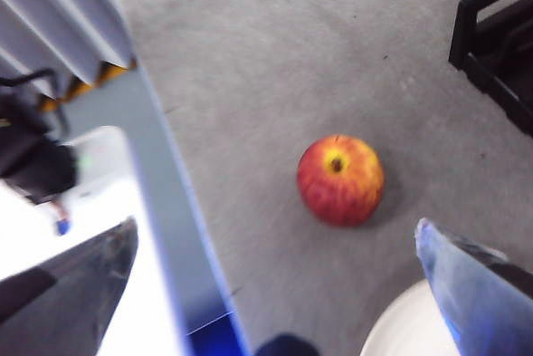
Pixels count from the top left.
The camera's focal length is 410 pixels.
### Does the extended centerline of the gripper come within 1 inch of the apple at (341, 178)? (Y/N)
N

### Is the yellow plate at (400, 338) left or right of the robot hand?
Right

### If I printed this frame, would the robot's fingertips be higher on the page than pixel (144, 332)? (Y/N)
Y

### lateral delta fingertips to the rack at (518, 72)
Right 21.9 centimeters

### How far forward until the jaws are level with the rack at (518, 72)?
26.2 centimeters

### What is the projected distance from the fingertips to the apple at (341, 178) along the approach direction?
16.8 centimeters

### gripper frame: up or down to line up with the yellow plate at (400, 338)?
Down

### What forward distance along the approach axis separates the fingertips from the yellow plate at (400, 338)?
11.7 centimeters

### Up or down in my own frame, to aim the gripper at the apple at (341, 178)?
Down

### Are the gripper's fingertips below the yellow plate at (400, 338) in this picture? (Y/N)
N

